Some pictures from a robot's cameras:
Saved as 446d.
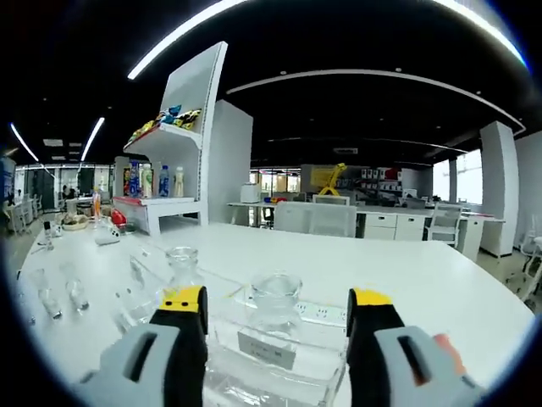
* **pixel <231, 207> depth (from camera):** 3.1 metres
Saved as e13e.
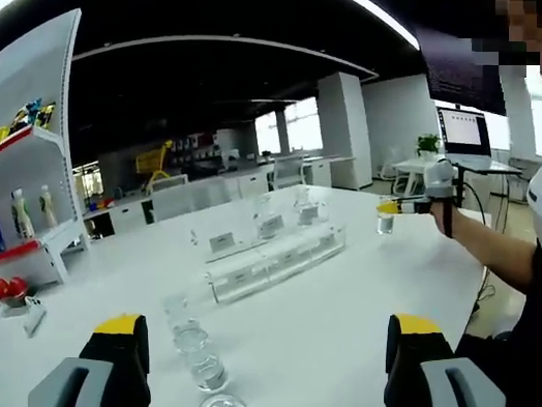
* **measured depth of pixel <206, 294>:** 0.4 metres
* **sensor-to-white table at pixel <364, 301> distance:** 0.3 metres
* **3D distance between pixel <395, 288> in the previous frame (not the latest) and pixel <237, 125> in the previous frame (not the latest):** 3.5 metres
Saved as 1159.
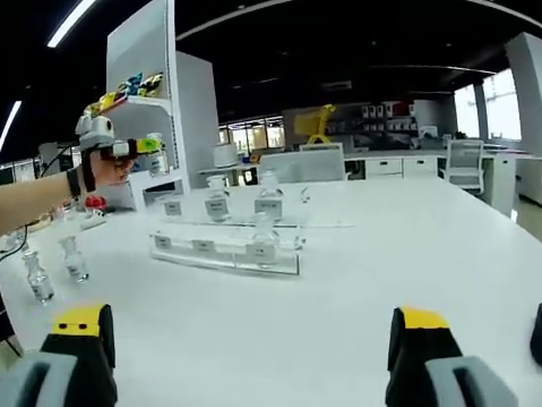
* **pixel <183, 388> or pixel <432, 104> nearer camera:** pixel <183, 388>
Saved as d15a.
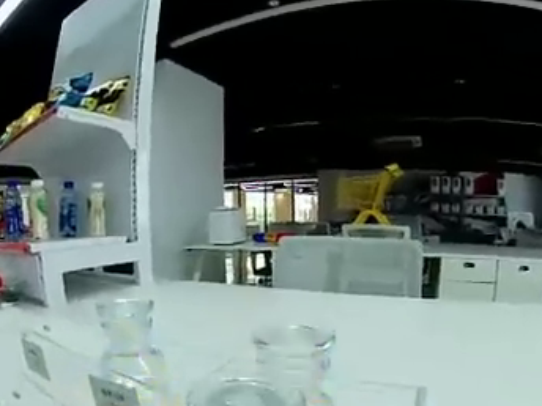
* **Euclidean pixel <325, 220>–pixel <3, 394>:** 5.0 metres
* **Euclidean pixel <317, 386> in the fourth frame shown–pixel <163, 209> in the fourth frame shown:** 2.9 metres
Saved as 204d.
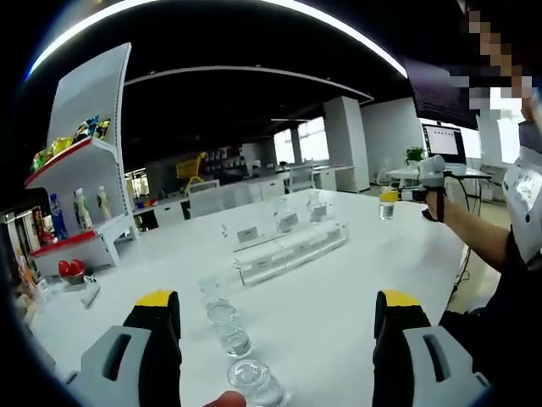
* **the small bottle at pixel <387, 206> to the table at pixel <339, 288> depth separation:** 0.1 metres
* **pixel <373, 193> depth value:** 3.9 metres
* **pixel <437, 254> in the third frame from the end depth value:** 0.3 metres
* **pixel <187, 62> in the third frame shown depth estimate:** 3.0 metres
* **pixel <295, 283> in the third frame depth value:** 0.4 metres
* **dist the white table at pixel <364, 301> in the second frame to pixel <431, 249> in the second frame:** 0.3 metres
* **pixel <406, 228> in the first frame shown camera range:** 1.8 metres
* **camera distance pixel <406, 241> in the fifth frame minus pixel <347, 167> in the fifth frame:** -3.4 metres
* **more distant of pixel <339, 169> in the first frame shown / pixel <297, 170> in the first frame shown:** pixel <297, 170> in the first frame shown
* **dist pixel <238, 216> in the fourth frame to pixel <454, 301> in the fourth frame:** 2.2 metres
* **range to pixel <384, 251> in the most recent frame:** 0.4 metres
